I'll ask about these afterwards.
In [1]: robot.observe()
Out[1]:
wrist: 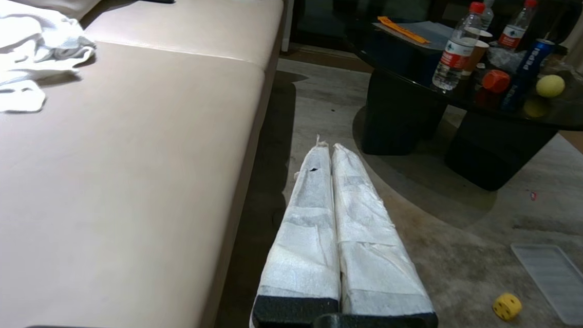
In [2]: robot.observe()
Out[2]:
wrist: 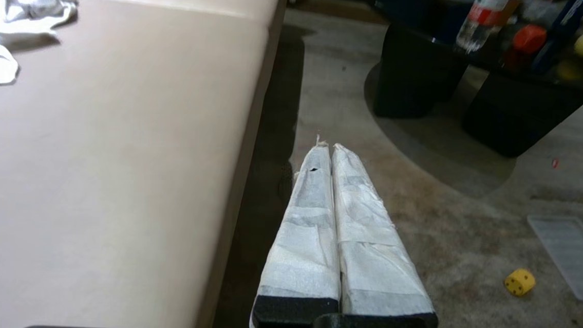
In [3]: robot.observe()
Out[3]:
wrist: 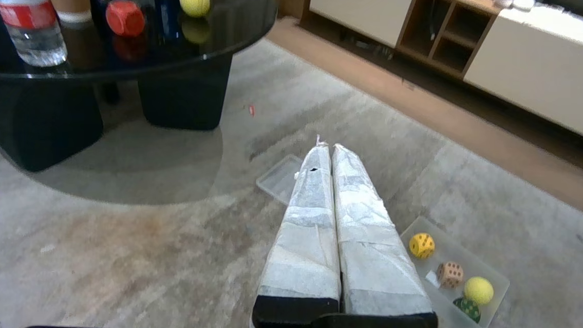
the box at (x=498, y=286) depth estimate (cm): 81.0
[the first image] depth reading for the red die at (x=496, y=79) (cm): 91.9
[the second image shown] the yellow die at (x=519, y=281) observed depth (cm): 81.1
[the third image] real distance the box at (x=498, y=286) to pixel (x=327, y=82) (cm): 109.1
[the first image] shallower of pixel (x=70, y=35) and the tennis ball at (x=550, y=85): pixel (x=70, y=35)
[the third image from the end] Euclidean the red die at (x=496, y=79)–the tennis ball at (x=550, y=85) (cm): 17.9
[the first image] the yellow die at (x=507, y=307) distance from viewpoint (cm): 83.6
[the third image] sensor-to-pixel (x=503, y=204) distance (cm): 112.5
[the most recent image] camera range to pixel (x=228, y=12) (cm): 84.1
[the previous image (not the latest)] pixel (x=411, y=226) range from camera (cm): 95.0
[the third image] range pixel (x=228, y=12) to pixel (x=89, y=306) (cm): 74.4
